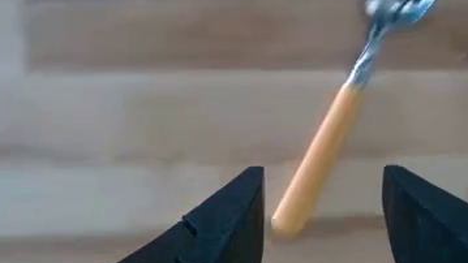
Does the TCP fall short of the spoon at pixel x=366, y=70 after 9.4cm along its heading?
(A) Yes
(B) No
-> A
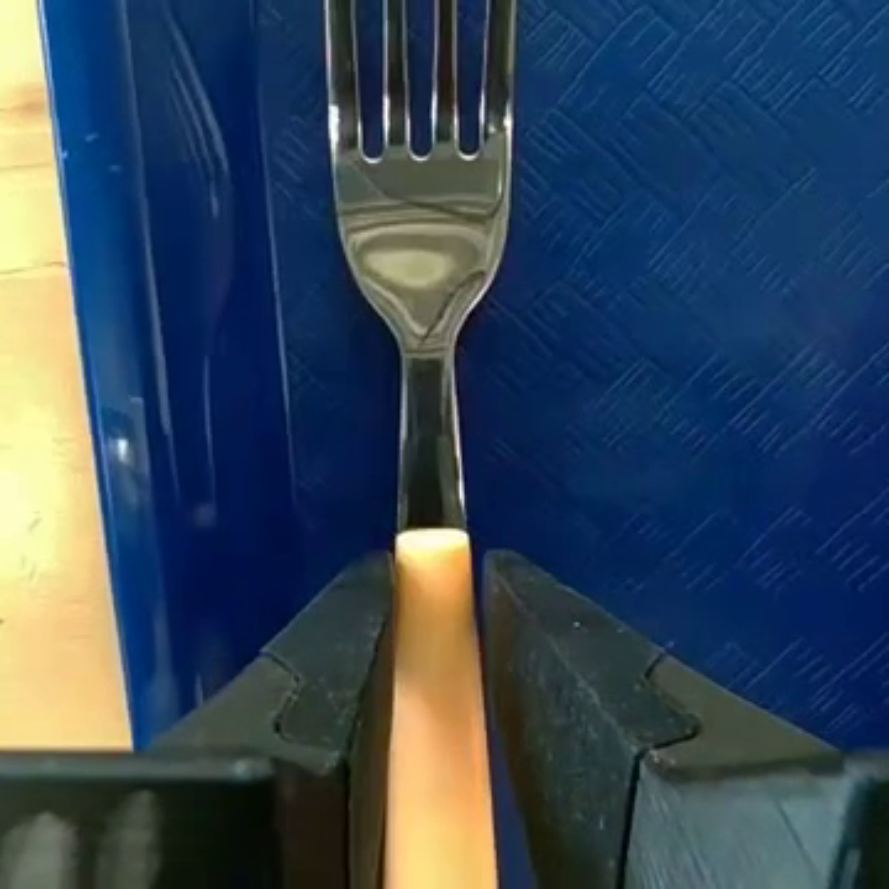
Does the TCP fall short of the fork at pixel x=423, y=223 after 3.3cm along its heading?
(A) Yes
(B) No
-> B
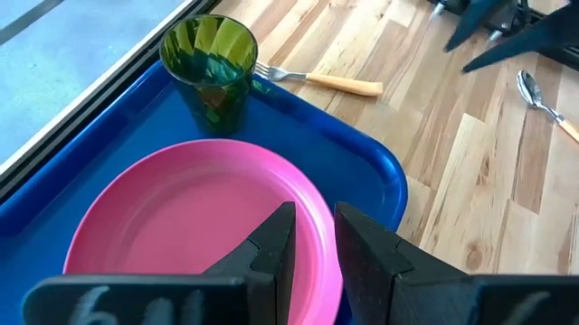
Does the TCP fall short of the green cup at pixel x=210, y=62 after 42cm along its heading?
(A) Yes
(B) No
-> B
